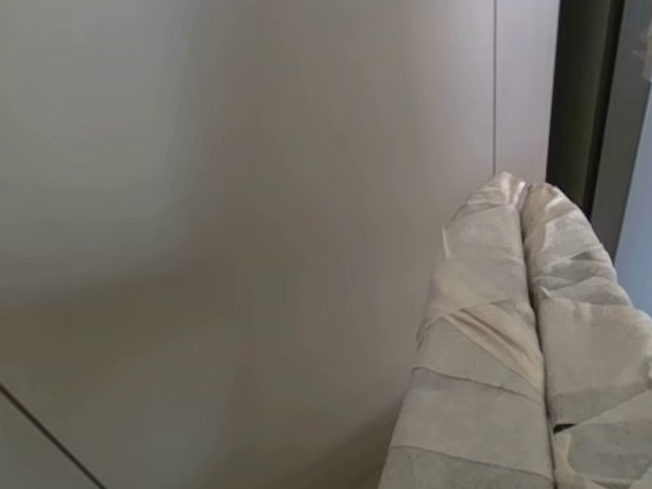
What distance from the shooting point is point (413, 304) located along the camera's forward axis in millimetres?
839

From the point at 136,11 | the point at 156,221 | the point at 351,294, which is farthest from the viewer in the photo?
the point at 351,294

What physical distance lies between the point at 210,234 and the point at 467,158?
0.824 feet

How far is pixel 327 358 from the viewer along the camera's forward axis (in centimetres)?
82.2

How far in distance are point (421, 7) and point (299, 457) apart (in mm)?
582

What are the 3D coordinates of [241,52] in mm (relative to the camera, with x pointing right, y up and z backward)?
(-53, 125, -517)

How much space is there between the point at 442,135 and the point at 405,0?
14.9cm

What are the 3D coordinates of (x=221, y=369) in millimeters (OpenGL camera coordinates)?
(-94, -115, -741)

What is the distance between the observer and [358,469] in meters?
1.06

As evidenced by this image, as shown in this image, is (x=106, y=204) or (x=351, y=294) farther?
(x=351, y=294)

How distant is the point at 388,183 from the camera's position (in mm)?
680

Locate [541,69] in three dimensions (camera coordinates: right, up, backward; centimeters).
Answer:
(19.5, 16.1, -68.4)

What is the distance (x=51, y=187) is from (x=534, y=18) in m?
0.40

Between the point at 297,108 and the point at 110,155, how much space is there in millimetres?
133

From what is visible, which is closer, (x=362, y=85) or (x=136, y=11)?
(x=136, y=11)

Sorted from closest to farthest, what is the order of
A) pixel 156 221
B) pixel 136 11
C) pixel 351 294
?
1. pixel 136 11
2. pixel 156 221
3. pixel 351 294

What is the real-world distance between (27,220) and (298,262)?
0.24m

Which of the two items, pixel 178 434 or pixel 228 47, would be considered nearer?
pixel 228 47

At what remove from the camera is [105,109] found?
19.57 inches

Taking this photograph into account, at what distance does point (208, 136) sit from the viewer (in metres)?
0.55

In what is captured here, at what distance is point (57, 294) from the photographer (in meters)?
0.58

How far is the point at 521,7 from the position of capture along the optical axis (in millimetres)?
620

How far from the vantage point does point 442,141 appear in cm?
68.1
